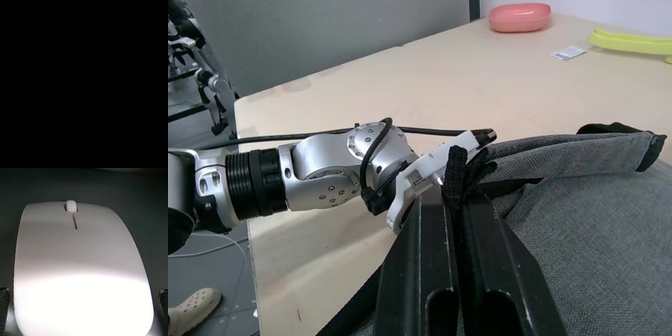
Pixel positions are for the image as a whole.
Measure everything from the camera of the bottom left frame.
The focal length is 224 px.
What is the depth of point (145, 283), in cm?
9.2
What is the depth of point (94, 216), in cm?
12.5
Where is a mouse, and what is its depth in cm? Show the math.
Location: (81, 290)
Endpoints: (13, 282), (145, 274)
Size in pixels = sqrt((145 - 13)**2 + (282 - 274)**2) = 132 px
Real size ~ 5.5 cm
Depth = focal length * real size / size in pixels = 224 * 5.5 / 132 = 9.3 cm
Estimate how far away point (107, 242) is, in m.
0.111
